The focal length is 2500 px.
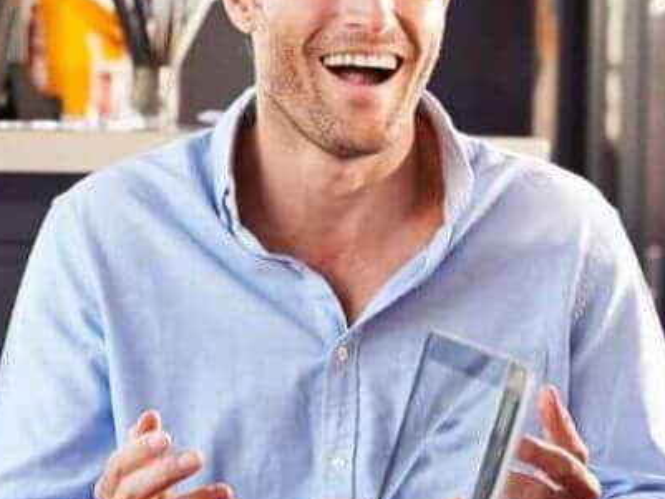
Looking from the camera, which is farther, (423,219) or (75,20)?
(75,20)

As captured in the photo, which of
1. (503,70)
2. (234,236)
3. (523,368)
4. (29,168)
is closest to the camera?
(523,368)

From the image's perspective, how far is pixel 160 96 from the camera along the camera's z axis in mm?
5596

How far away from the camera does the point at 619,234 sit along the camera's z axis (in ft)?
8.56

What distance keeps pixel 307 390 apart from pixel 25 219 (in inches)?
101

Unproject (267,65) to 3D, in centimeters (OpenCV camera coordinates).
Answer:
(-7, -19, 266)

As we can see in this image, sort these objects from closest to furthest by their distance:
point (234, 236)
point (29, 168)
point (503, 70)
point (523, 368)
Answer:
point (523, 368) < point (234, 236) < point (29, 168) < point (503, 70)

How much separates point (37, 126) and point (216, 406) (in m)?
2.61

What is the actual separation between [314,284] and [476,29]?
15.5 feet

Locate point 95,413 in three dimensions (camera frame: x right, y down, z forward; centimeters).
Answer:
(-23, 16, 251)

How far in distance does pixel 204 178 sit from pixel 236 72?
13.5 ft

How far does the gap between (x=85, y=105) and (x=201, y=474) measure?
334 cm

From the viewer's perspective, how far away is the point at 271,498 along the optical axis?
2435 mm

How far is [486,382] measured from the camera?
157 centimetres

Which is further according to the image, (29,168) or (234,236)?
(29,168)

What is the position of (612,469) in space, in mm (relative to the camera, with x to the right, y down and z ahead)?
(280, 220, 2485)

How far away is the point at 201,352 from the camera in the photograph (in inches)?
98.5

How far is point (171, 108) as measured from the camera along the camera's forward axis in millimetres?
5573

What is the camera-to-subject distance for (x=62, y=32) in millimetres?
5768

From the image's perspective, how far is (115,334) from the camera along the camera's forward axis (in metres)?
2.52

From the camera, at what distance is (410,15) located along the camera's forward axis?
265 cm

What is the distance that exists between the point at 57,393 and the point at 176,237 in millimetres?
198
